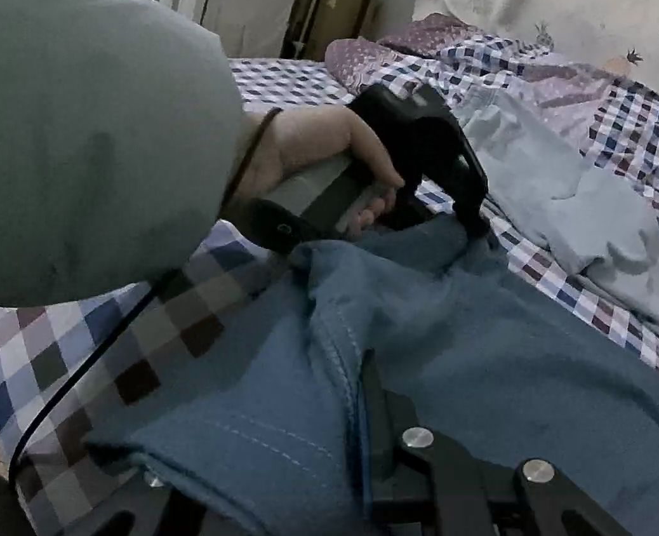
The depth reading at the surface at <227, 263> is 25.2 cm.
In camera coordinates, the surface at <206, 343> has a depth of 20.7 cm.
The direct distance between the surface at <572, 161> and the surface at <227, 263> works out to 63.8 cm.
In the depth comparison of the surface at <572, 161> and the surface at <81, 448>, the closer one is the surface at <81, 448>.
